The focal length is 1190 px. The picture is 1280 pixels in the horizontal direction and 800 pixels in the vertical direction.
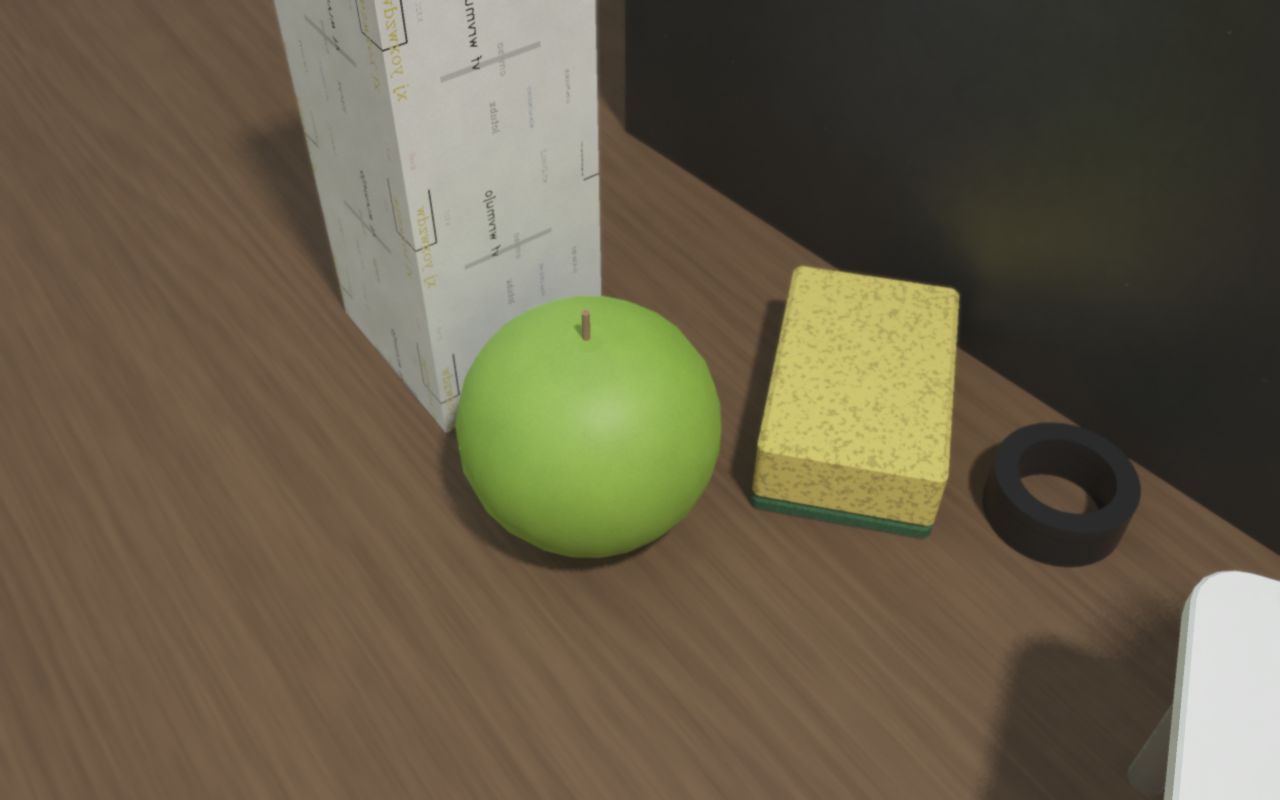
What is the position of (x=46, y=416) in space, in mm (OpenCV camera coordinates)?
(-216, 6, 434)

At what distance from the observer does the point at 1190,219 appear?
0.359 meters

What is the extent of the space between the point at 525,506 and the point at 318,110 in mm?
148

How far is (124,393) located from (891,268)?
0.970 ft

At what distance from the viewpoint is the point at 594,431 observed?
1.114 ft

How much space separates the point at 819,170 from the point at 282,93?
274 millimetres

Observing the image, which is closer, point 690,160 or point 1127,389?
point 1127,389

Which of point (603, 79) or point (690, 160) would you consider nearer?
point (690, 160)

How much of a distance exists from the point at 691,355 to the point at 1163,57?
0.160 meters

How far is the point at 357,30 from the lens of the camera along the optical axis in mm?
326

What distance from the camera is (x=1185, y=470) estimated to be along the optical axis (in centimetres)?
40.8

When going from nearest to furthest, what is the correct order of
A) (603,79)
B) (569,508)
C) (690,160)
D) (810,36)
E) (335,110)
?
(569,508), (335,110), (810,36), (690,160), (603,79)

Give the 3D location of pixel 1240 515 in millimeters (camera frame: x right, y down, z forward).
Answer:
(202, 39, 400)

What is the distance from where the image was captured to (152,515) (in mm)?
403

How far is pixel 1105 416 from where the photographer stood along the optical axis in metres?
0.423

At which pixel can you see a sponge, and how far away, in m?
[860,403], 0.397 m

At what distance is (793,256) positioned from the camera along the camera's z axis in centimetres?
49.9

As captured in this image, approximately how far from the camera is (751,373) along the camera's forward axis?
0.452 metres
